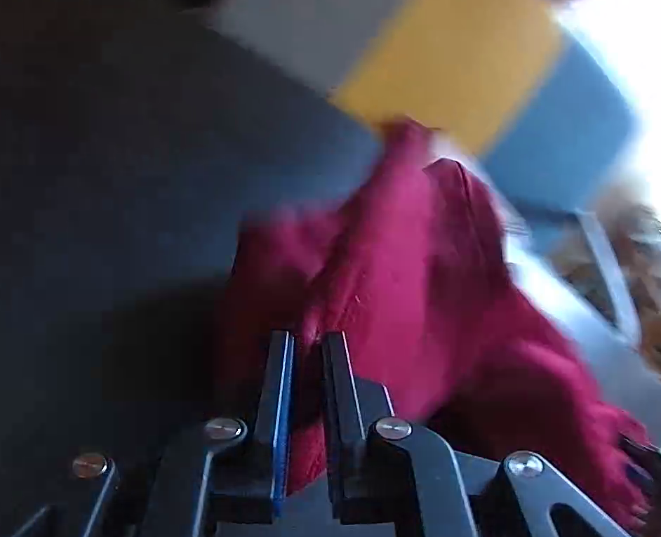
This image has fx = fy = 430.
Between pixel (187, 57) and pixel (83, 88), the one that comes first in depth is pixel (83, 88).
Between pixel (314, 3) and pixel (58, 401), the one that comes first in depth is pixel (58, 401).
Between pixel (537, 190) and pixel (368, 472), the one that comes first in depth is pixel (368, 472).
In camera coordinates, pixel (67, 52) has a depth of 283 mm.
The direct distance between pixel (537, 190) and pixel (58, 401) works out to 1231 mm.
